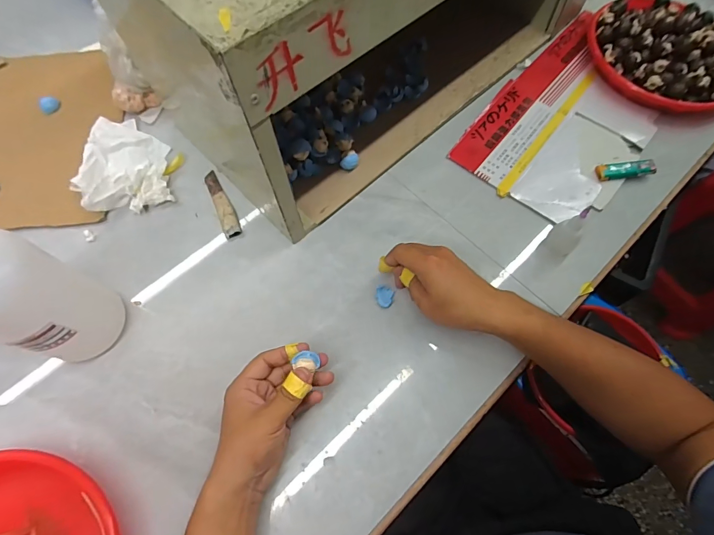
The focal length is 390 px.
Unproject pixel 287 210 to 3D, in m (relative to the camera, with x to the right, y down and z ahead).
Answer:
(-0.080, -0.066, 0.463)

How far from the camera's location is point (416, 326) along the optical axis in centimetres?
47.4

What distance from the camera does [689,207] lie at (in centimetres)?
100.3

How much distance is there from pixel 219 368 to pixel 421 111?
1.479 ft

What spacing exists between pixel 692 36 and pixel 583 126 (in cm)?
21.8

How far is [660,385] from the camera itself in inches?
14.27

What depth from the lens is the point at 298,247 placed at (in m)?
0.52

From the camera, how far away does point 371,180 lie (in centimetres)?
55.7

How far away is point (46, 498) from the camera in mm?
396

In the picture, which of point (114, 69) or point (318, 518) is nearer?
point (318, 518)

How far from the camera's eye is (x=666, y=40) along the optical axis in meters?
0.56

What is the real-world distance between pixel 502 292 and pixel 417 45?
453 mm

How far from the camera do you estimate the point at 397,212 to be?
1.768ft

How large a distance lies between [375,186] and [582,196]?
290mm

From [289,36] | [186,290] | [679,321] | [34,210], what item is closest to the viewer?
[289,36]

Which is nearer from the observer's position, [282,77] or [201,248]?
[282,77]

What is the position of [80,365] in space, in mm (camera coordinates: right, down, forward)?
(-318, 113, 465)

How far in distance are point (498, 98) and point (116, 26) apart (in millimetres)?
556

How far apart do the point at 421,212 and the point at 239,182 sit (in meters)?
0.27

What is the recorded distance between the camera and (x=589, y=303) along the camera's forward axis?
74.5cm

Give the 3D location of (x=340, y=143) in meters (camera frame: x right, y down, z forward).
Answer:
(-0.022, -0.176, 0.554)

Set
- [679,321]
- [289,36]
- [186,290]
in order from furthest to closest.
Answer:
[679,321], [186,290], [289,36]

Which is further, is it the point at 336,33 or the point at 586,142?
the point at 586,142
